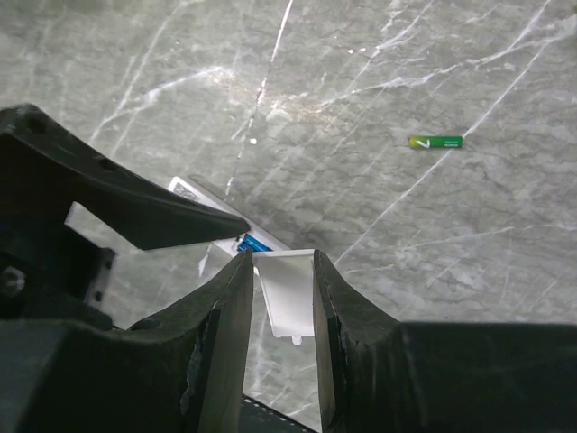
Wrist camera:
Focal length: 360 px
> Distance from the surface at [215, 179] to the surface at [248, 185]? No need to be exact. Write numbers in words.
Four centimetres.
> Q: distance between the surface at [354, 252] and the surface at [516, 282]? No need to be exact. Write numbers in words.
Fourteen centimetres.
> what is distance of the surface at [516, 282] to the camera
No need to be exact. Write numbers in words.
Thirty-one centimetres.
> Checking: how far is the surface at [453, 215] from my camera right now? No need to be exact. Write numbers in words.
Thirty-one centimetres.
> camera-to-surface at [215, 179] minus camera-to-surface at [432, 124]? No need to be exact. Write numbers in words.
Five centimetres.
